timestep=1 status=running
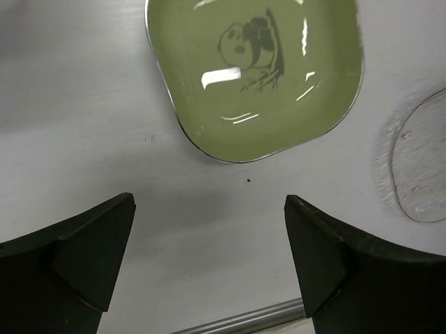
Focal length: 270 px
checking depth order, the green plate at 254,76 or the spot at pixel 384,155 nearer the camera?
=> The green plate at 254,76.
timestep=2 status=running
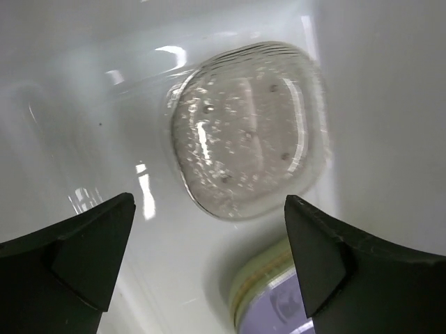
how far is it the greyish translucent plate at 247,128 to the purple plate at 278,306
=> Approximately 7.7 inches.
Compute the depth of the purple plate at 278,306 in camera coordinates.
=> Approximately 11.6 inches.
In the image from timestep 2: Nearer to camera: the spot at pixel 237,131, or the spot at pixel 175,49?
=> The spot at pixel 175,49.
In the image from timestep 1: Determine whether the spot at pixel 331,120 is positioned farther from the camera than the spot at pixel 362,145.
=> No.
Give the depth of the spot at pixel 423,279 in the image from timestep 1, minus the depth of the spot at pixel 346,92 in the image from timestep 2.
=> -7.5 inches.
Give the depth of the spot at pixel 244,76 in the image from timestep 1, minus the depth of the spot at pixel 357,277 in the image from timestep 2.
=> 5.9 inches.
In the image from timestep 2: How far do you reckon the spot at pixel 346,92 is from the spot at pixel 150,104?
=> Approximately 6.6 inches.
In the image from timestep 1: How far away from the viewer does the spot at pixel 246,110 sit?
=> Approximately 9.0 inches.
